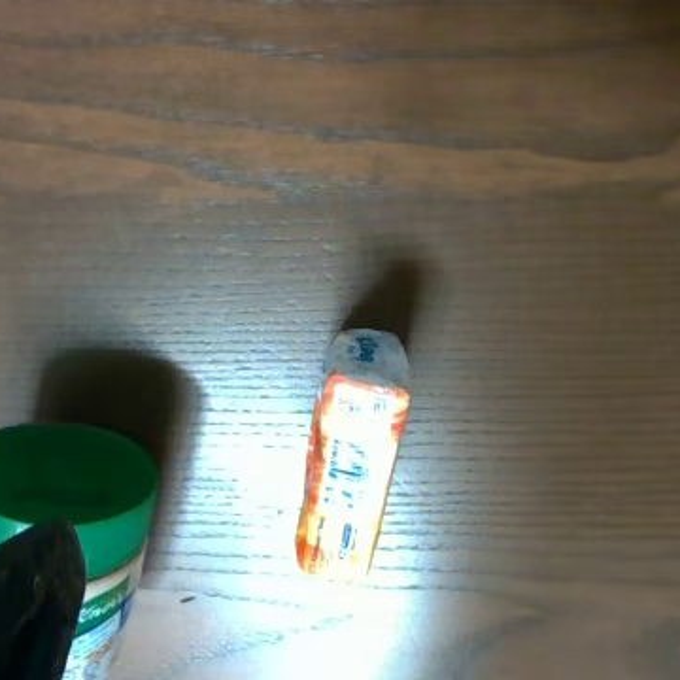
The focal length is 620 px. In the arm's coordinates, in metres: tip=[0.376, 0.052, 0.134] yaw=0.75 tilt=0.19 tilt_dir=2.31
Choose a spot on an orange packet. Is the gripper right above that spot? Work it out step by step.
Orange packet: pixel (359, 416)
Spot straight below the gripper: (378, 378)
Offset right in the picture ≈ -0.006 m
Offset up in the picture ≈ -0.011 m
Picture right, in the arm's axes = (cos(yaw), sin(yaw)) = (cos(0.75), sin(0.75)) = (0.732, 0.682)
Picture up, in the arm's axes = (-sin(yaw), cos(yaw)) = (-0.682, 0.732)
Move = offset right × picture right + offset up × picture up = -0.006 × (0.732, 0.682) + (-0.011) × (-0.682, 0.732) = (0.003, -0.012) m
New position = tip + move = (0.376, 0.052) + (0.003, -0.012) = (0.379, 0.040) m
Length of the move = √(0.003² + (-0.012)²) = 0.012 m
Lined up (within 0.02 m)? 0.012 < 0.02, so yes
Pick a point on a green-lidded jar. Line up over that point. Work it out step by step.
Green-lidded jar: pixel (36, 473)
Spot straight below the gripper: (378, 378)
Offset right in the picture ≈ -0.117 m
Offset up in the picture ≈ -0.039 m
Picture right, in the arm's axes = (cos(yaw), sin(yaw)) = (cos(0.75), sin(0.75)) = (0.732, 0.682)
Picture up, in the arm's axes = (-sin(yaw), cos(yaw)) = (-0.682, 0.732)
Move = offset right × picture right + offset up × picture up = -0.117 × (0.732, 0.682) + (-0.039) × (-0.682, 0.732) = (-0.059, -0.108) m
New position = tip + move = (0.376, 0.052) + (-0.059, -0.108) = (0.317, -0.056) m
Length of the move = √((-0.059)² + (-0.108)²) = 0.123 m
Already lined up (within 0.02 m)? 0.123 ≥ 0.02, so no
